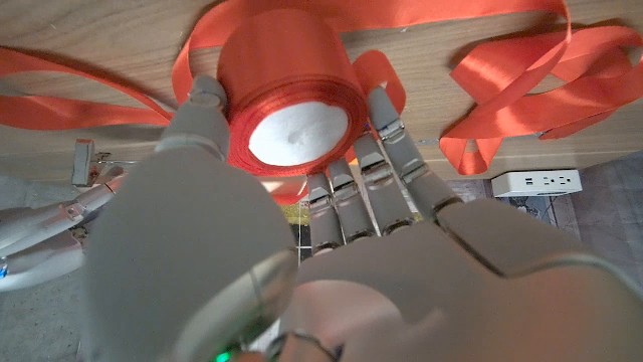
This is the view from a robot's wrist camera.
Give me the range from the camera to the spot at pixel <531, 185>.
approximately 20.2 inches
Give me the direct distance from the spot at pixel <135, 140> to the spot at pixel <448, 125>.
approximately 20.1 inches
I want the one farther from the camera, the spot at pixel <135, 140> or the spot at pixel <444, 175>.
the spot at pixel <444, 175>
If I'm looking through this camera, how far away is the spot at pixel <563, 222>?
approximately 21.4 inches
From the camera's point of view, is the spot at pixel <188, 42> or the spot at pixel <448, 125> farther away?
the spot at pixel <448, 125>
